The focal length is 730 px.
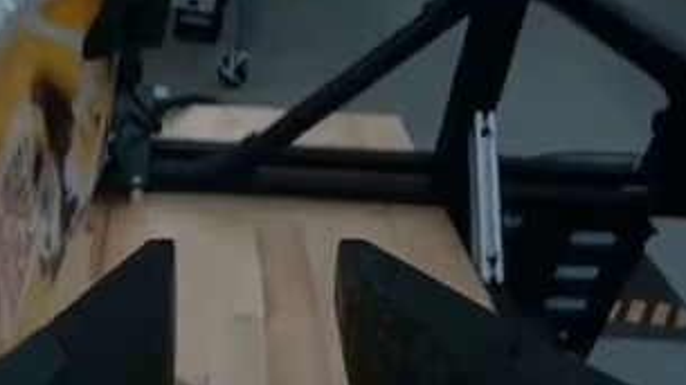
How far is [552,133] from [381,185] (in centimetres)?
228.0

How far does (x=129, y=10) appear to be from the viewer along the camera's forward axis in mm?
427

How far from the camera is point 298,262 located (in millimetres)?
653

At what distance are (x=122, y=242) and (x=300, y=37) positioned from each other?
2.731 metres

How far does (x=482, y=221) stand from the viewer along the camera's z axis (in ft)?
2.296

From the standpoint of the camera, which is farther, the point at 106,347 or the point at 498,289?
the point at 498,289

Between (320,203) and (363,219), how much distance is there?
0.045 m

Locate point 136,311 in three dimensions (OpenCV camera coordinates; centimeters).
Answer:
(-2.3, 1.3, 7.8)

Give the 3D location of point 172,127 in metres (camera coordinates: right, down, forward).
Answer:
(-0.192, -0.073, 0.797)

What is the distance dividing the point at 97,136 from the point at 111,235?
0.699 ft

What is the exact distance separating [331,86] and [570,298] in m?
0.364

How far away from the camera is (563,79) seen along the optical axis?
337.1cm

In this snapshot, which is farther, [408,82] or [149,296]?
[408,82]

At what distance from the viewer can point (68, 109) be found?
0.377 m

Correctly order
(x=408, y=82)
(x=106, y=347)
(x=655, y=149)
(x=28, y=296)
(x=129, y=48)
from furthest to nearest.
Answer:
(x=408, y=82) → (x=655, y=149) → (x=129, y=48) → (x=28, y=296) → (x=106, y=347)

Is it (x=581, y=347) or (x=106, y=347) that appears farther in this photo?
(x=581, y=347)

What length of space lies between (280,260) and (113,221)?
158mm

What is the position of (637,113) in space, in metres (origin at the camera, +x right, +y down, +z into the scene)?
(1.161, -0.324, 3.194)

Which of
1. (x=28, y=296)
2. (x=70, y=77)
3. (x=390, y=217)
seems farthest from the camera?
(x=390, y=217)

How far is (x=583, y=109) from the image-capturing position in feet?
10.339

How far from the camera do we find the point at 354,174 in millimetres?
763

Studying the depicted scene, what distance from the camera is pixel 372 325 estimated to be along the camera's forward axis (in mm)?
93

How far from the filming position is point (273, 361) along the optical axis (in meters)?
0.550
